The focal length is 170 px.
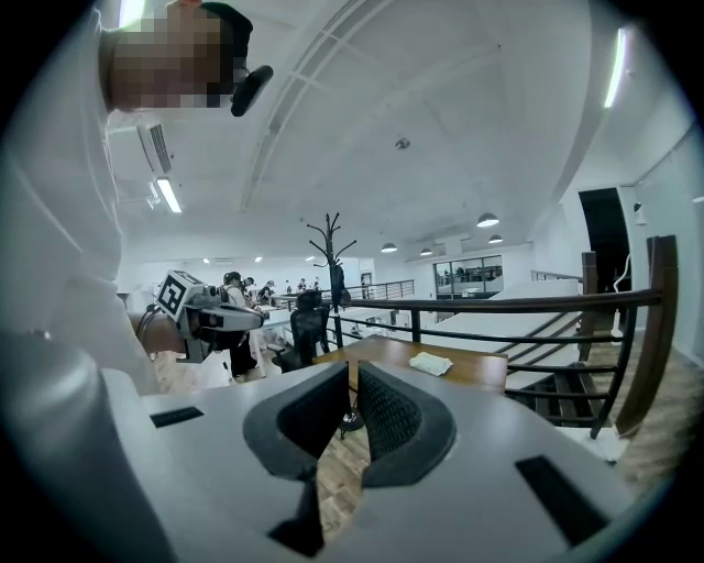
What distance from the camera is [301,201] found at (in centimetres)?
412.4

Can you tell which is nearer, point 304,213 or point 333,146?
point 333,146

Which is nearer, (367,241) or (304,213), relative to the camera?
(304,213)

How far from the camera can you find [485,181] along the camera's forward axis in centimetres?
311.8

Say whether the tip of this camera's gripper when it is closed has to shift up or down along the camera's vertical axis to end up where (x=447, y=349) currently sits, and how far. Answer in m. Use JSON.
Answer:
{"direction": "down", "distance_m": 0.377}

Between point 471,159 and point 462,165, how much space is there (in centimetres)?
23.2

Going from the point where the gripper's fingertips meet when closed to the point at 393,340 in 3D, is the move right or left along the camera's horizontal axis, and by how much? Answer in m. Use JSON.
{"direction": "right", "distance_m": 0.304}

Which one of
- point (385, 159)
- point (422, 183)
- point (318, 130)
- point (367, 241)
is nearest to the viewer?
point (318, 130)

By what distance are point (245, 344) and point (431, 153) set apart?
4.675m

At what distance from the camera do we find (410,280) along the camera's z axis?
633.4cm

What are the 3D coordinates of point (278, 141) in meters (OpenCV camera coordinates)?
(-1.222, -2.254, 2.093)

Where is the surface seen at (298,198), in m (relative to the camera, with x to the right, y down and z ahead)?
(-1.445, -2.125, 3.952)

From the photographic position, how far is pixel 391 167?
10.154 feet

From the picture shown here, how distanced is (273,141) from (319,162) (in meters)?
1.044

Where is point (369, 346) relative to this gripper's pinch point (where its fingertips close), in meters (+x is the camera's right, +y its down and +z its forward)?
(0.113, 0.429, 1.040)

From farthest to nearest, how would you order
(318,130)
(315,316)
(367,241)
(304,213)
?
(367,241), (304,213), (318,130), (315,316)

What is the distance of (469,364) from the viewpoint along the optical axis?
0.692 meters

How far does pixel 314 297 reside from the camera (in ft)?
5.100

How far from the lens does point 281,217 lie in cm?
432.6

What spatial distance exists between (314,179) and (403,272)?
4.505m

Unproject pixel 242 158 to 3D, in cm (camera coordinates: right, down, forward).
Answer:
(-189.3, -205.8, 212.9)

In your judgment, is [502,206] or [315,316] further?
[502,206]

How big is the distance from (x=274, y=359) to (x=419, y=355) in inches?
59.04

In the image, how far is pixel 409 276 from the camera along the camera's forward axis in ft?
20.835

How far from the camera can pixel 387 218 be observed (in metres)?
5.411

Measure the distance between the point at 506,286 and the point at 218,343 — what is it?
796.2 cm

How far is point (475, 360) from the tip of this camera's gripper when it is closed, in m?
0.961
